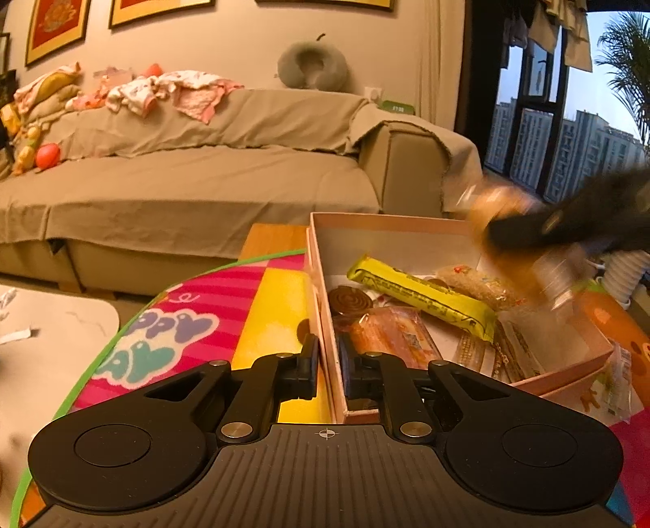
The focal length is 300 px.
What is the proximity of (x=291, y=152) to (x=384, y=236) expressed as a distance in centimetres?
91.2

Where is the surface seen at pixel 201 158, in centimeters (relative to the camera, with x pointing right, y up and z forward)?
(-45.0, 39.3, 98.2)

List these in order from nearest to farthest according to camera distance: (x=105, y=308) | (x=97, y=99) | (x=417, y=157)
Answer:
(x=105, y=308) → (x=417, y=157) → (x=97, y=99)

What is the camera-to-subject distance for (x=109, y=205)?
71.7cm

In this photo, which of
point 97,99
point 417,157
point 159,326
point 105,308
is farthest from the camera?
point 97,99

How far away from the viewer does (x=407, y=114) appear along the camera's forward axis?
1.154m

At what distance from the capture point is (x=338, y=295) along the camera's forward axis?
0.828ft

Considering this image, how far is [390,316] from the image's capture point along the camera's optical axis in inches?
7.91

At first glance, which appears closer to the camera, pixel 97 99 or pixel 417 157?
pixel 417 157

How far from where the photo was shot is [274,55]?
118.8 centimetres

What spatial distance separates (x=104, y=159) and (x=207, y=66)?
675 mm

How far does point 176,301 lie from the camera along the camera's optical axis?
24.6cm

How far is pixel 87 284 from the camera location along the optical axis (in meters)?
0.870

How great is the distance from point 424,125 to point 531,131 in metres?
2.625

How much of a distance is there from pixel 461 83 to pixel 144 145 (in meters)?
1.366

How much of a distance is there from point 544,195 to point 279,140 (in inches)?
97.29

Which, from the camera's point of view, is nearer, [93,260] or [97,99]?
[93,260]

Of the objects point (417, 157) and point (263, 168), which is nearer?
point (417, 157)

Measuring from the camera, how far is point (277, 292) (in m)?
0.267

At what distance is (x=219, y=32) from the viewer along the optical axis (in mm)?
1097

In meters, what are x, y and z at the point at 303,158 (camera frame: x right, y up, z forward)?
(-0.082, 0.383, 1.015)

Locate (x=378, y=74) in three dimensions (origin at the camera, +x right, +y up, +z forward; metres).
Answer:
(0.252, 0.943, 1.256)

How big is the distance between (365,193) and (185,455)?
808 millimetres
